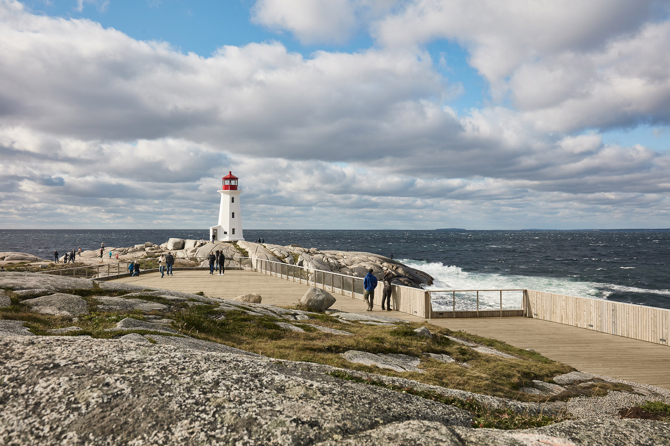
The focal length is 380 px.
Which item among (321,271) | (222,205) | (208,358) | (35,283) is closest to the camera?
(208,358)

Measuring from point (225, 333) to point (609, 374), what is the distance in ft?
32.3

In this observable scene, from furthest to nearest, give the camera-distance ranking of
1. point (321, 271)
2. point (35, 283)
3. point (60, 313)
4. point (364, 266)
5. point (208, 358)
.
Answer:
point (364, 266), point (321, 271), point (35, 283), point (60, 313), point (208, 358)

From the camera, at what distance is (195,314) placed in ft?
34.4

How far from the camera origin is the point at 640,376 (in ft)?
32.3

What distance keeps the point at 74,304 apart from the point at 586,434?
33.8 ft

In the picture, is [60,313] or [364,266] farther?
[364,266]

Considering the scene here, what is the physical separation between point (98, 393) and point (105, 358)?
2.05 ft

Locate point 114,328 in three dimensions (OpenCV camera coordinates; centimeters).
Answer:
(-403, 193, 705)

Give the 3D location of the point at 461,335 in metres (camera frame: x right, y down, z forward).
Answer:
(4.38, 3.88, 13.30)

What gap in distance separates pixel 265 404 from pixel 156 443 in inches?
36.1

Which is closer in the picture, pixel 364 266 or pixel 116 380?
pixel 116 380

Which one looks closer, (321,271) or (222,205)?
(321,271)

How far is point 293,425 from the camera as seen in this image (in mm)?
3287

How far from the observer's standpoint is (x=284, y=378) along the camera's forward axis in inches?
161

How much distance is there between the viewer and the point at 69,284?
11258mm

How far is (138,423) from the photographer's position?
3086mm

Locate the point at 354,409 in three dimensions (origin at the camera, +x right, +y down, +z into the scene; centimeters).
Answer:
(18, 180, 371)

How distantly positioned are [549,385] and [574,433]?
543 centimetres

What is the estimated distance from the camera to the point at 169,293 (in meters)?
12.7

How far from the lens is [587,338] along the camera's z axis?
44.3 feet

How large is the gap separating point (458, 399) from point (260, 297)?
13863mm

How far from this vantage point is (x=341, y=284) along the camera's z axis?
73.3ft
